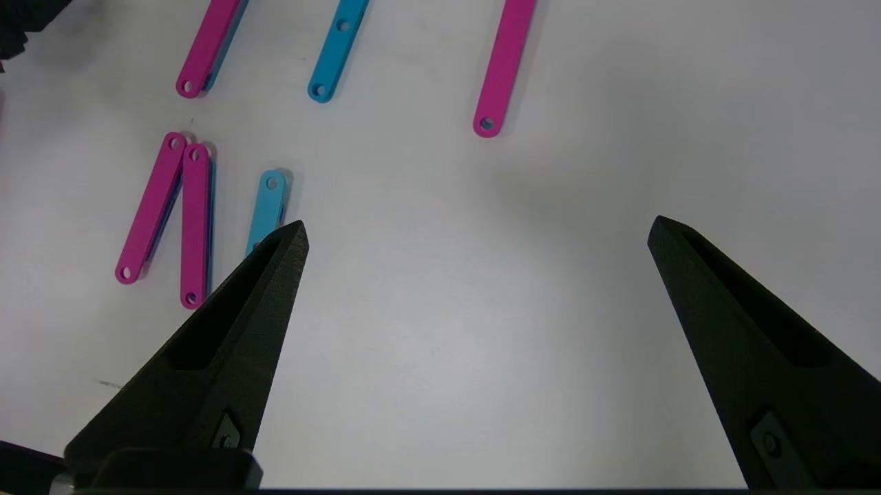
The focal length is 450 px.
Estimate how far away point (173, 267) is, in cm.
36.2
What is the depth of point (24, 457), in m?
0.462
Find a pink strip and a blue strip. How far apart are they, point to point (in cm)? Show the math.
Pink strip: pixel (166, 169), depth ~ 34.9 cm
Blue strip: pixel (341, 42), depth ~ 32.7 cm
Gap across the image ~ 16.8 cm
Depth gap = 34.9 - 32.7 = 2.2 cm
Distance = sqrt(gap across the image**2 + depth gap**2) = sqrt(16.8**2 + 2.2**2) = 16.9 cm
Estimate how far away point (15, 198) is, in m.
0.386
